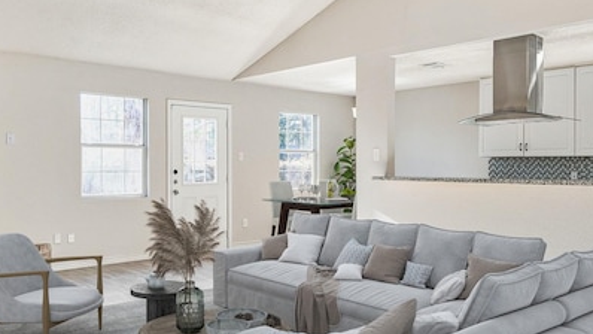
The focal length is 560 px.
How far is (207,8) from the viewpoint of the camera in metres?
6.02

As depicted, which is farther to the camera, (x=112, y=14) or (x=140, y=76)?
(x=140, y=76)

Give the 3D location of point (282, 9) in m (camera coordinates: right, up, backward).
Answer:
(-0.17, 1.80, -6.37)

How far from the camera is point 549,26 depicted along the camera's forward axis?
467cm

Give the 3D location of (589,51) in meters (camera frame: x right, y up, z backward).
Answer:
(3.06, 1.21, -5.95)

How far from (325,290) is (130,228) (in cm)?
399

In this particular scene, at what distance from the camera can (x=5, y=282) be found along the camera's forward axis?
3.81 metres

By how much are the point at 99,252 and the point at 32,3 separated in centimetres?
304

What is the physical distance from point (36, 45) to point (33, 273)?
3361mm

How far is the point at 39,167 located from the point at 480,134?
5643 millimetres

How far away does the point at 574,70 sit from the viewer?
672 centimetres

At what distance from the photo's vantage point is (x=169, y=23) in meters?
6.14

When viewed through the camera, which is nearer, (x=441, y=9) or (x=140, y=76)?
(x=441, y=9)

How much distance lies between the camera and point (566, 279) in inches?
106

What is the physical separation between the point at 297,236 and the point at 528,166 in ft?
13.5

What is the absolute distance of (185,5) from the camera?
19.3 feet

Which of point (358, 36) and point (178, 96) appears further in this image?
point (178, 96)

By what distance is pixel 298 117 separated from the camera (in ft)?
30.2

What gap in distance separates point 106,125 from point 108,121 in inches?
2.4

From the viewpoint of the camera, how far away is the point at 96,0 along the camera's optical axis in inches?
215

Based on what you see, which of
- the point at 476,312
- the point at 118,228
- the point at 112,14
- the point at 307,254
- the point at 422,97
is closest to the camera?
the point at 476,312

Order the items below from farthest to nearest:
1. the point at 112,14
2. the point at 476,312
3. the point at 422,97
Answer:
the point at 422,97, the point at 112,14, the point at 476,312

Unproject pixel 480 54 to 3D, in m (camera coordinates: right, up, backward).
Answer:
(2.00, 1.22, -6.14)
